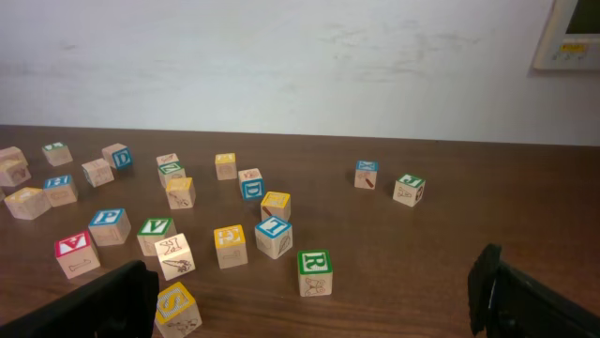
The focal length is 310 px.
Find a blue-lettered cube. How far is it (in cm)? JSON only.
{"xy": [109, 224], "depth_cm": 34.4}
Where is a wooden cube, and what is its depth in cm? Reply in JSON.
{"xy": [76, 252], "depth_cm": 30.9}
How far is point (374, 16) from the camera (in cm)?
52.1
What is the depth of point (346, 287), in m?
0.300
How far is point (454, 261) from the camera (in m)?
0.329
